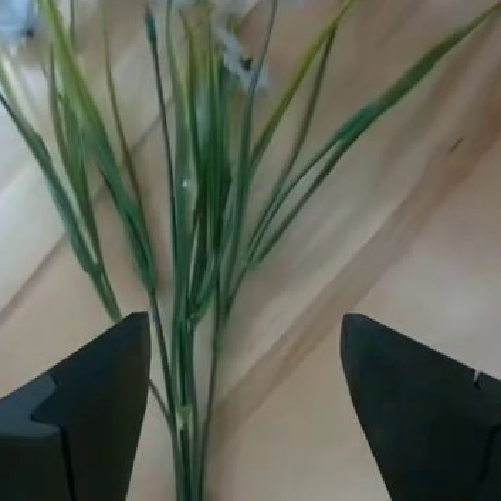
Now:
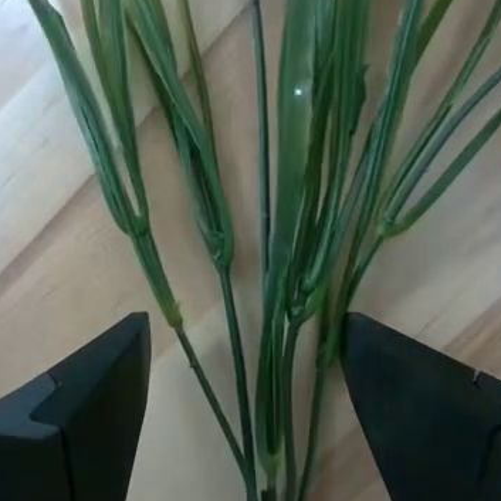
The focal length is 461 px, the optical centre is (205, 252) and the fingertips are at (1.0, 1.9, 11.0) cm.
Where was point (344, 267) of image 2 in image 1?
[224, 287]
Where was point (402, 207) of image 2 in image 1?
[255, 250]
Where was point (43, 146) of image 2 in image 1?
[27, 221]
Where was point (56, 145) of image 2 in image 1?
[35, 219]
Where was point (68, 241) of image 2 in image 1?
[47, 283]
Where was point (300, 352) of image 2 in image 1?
[198, 342]
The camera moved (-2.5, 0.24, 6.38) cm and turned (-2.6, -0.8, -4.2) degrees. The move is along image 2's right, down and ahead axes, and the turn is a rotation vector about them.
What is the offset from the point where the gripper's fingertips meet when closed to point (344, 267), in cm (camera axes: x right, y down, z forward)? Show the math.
In image 1: (224, 287)
Lens distortion: small
Without the rotation = (224, 287) rotated by (2.6, 0.8, 4.2) degrees = (229, 268)
Parallax in x = 229 − 344 = -115 px
Pixels from centre = 229 − 205 = 24 px
Depth = (focal length × move right − pixels from centre × move ahead) ÷ parallax = (461 × (-2.5) − 24 × 6.38) ÷ (-115) = (-1152.5 − 153.12) ÷ (-115) = -1305.62 ÷ (-115) = 11.4 cm
Right of the camera = (x − centre x) × depth ÷ focal length = (344 − 205) × 11.4 ÷ 461 = 3.4 cm
Down from the camera = (y − centre y) × depth ÷ focal length = (267 − 252) × 11.4 ÷ 461 = 0.4 cm
Offset = (right, down, depth) − fingertips = (3.4, 0.4, 11.4) − (1.0, 1.9, 11.0) = (2.4, -1.5, 0.4) cm
Between the fingers? maybe
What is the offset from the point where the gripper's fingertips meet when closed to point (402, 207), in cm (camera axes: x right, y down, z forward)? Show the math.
In image 1: (255, 250)
Lens distortion: small
Without the rotation = (255, 250) rotated by (2.6, 0.8, 4.2) degrees = (262, 233)
Parallax in x = 262 − 402 = -140 px
Pixels from centre = 262 − 205 = 57 px
Depth = (focal length × move right − pixels from centre × move ahead) ÷ parallax = (461 × (-2.5) − 57 × 6.38) ÷ (-140) = (-1152.5 − 363.66) ÷ (-140) = -1516.16 ÷ (-140) = 10.8 cm
Right of the camera = (x − centre x) × depth ÷ focal length = (402 − 205) × 10.8 ÷ 461 = 4.6 cm
Down from the camera = (y − centre y) × depth ÷ focal length = (207 − 252) × 10.8 ÷ 461 = -1.1 cm
Offset = (right, down, depth) − fingertips = (4.6, -1.1, 10.8) − (1.0, 1.9, 11.0) = (3.6, -3.0, -0.2) cm
Between the fingers? no
